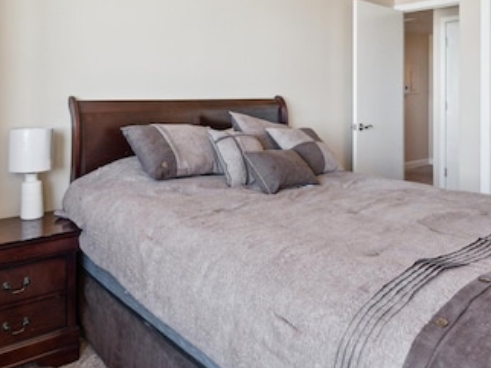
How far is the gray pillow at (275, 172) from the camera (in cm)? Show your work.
Edges: (248, 177), (313, 171)
Physical span ~ 35.0 cm
Apparent span = sqrt((313 - 248)**2 + (177 - 171)**2) = 65 px
Focal length ~ 450 px
Distance = focal length * physical span / apparent span = 450 * 35.0 / 65 = 242.3 cm
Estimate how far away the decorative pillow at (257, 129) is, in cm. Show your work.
Edges: (229, 111), (284, 126)
Physical span ~ 37.5 cm
Apparent span = sqrt((284 - 229)**2 + (126 - 111)**2) = 57 px
Distance = focal length * physical span / apparent span = 450 * 37.5 / 57 = 296.1 cm
